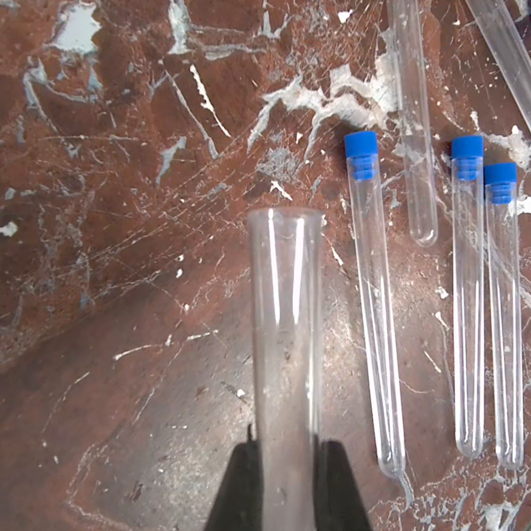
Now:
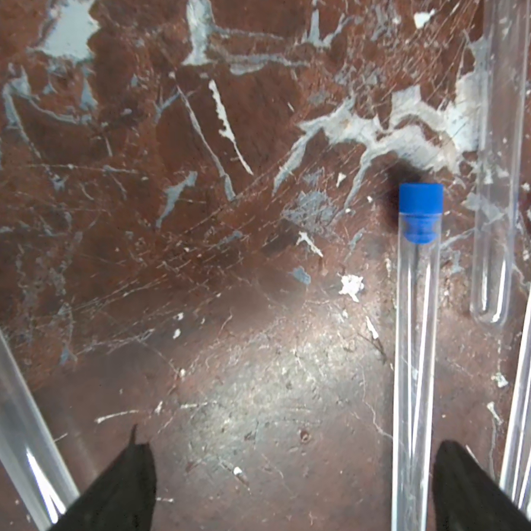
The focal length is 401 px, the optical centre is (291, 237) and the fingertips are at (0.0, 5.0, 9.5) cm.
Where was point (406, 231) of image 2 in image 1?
[353, 172]
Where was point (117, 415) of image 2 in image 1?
[133, 350]
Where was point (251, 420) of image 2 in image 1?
[247, 345]
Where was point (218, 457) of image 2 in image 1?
[222, 381]
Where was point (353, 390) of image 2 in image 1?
[328, 310]
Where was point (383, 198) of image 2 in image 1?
[333, 150]
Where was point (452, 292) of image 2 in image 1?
[395, 223]
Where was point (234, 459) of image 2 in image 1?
[236, 381]
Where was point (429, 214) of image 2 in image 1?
[368, 154]
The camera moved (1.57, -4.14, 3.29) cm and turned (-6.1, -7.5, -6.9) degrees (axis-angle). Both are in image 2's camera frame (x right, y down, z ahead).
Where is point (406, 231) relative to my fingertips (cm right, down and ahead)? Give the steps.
In image 1: (353, 172)
Lens distortion: small
Corrected for the turn = (353, 172) rotated by (6.1, 7.5, 6.9) degrees = (421, 136)
Shift in y = 136 − 231 = -95 px
Pixels from centre = 136 − 237 = -101 px
Depth = (focal length × move down − pixels from centre × move ahead) / shift = (401 × (-4.14) − (-101) × 3.29) / (-95) = (-1660.14 − (-332.29)) / (-95) = -1327.85 / (-95) = 14.0 cm
Right of the camera = (x − centre x) × depth / focal length = (406 − 291) × 14.0 / 401 = 4.0 cm
Down from the camera = (y − centre y) × depth / focal length = (231 − 237) × 14.0 / 401 = -0.2 cm
From the fingertips = (right, down, depth) − fingertips = (4.0, -0.2, 14.0) − (0.0, 5.0, 9.5) = (4.0, -5.2, 4.5) cm
Would closing now pinch that exact spot? no
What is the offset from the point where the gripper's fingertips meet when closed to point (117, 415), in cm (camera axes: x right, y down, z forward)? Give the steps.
In image 1: (133, 350)
Lens distortion: small
Corrected for the turn = (133, 350) rotated by (6.1, 7.5, 6.9) degrees = (185, 286)
Shift in y = 286 − 415 = -129 px
Pixels from centre = 286 − 237 = 49 px
Depth = (focal length × move down − pixels from centre × move ahead) / shift = (401 × (-4.14) − 49 × 3.29) / (-129) = (-1660.14 − 161.21) / (-129) = -1821.35 / (-129) = 14.1 cm
Right of the camera ≈ -6.1 cm
Down from the camera ≈ 5.8 cm
From the fingertips = (right, down, depth) − fingertips = (-6.1, 5.8, 14.1) − (0.0, 5.0, 9.5) = (-6.1, 0.8, 4.6) cm
Would closing now pinch that exact spot? no
